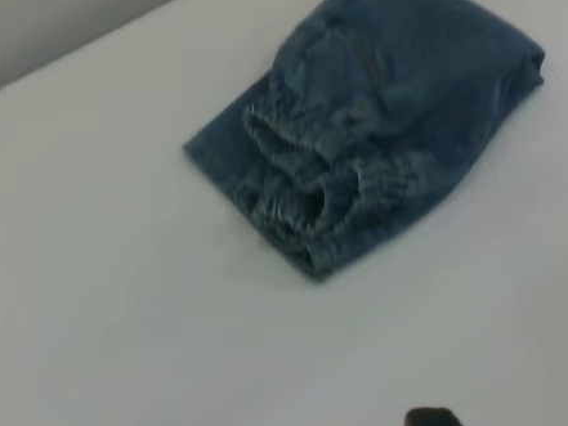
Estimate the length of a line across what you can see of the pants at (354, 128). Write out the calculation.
True span ≈ 26.4 cm
Opposite edges: (258, 232), (473, 2)
Span in pixels = √((473 - 258)² + (232 - 2)²) = 315 px
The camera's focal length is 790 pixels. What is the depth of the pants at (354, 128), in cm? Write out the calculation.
Depth = focal length · true span / span in pixels = 790 · 26.4 / 315 = 66.2 cm
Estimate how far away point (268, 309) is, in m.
0.586
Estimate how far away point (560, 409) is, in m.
0.522
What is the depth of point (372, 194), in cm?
59.7
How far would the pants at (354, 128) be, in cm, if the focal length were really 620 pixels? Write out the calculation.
Depth = focal length · true span / span in pixels = 620 · 26.4 / 315 = 52.0 cm
